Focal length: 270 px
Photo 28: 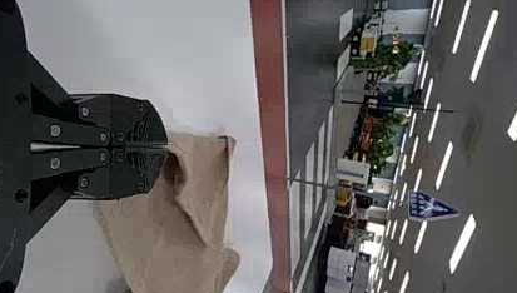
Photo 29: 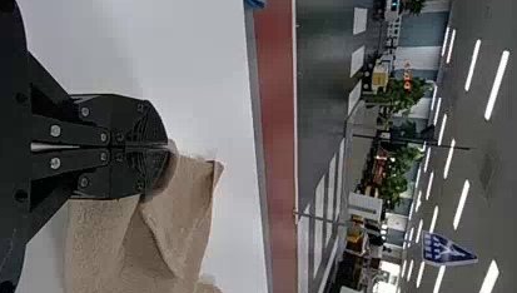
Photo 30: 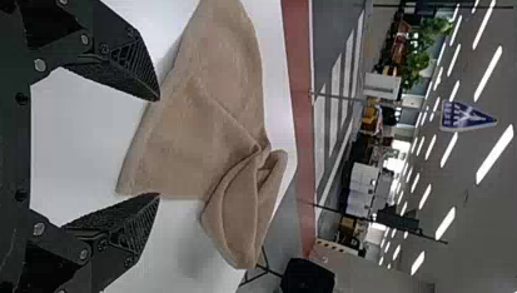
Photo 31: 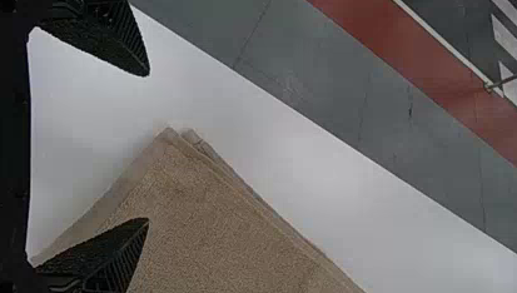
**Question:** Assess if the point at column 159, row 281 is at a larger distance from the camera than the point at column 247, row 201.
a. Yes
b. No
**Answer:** b

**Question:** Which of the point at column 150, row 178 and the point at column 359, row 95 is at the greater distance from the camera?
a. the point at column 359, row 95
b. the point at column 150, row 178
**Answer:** a

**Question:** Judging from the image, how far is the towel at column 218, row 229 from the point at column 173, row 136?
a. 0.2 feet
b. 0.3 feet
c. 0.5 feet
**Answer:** b

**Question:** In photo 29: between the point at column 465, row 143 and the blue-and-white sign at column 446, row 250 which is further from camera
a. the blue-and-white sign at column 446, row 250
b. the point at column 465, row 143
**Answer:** b

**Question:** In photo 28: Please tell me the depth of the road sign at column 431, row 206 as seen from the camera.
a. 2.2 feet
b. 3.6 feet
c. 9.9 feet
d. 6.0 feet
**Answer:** c

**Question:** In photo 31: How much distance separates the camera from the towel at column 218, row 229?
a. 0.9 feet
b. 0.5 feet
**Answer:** a

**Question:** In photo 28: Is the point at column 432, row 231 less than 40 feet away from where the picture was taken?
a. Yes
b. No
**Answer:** a

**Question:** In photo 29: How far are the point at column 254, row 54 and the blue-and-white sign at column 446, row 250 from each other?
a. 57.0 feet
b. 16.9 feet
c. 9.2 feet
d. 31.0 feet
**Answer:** c

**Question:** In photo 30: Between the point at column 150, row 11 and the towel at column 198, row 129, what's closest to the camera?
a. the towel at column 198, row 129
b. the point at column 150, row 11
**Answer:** b

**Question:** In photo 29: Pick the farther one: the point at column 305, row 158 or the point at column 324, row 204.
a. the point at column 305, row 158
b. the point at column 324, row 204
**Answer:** b

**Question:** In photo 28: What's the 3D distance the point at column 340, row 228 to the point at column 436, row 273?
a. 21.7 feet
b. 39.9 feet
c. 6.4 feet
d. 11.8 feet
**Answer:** d

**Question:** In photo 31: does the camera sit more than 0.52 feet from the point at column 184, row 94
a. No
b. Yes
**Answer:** b

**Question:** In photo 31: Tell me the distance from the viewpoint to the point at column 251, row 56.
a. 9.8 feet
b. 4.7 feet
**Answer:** b

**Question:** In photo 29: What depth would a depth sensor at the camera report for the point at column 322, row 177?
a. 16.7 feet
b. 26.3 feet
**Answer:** a

